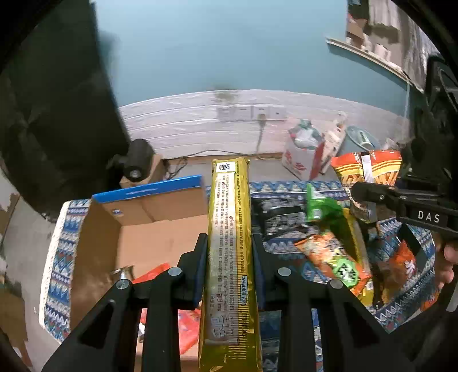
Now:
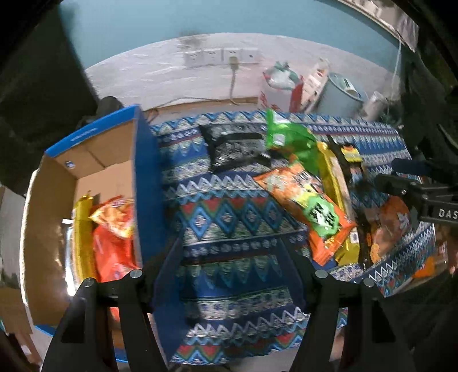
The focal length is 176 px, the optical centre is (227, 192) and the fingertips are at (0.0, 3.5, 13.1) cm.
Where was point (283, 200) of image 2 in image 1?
[318, 262]
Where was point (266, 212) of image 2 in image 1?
[303, 271]
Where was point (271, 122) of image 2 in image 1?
[310, 198]
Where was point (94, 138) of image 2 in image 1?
[152, 196]
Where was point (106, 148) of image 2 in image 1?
[161, 205]
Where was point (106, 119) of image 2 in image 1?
[168, 183]
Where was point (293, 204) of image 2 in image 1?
[325, 265]
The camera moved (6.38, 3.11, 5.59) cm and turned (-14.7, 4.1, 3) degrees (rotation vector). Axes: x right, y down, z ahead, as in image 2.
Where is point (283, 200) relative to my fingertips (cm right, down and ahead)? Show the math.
In image 1: (318, 262)
Lens distortion: too large to triangulate
Estimated depth ≈ 23.8 cm
Right of the camera ≈ 7.9 cm
Down from the camera ≈ 1.1 cm
Offset = (right, down, depth) − fingertips = (7.9, 1.1, 23.8) − (0.0, 3.5, 13.1) = (7.9, -2.4, 10.7) cm
Between the fingers? no
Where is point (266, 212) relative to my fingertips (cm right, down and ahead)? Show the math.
In image 1: (303, 271)
Lens distortion: too large to triangulate
Estimated depth ≈ 25.4 cm
Right of the camera ≈ 5.8 cm
Down from the camera ≈ 2.8 cm
Offset = (right, down, depth) − fingertips = (5.8, 2.8, 25.4) − (0.0, 3.5, 13.1) = (5.8, -0.7, 12.3) cm
Between the fingers? no
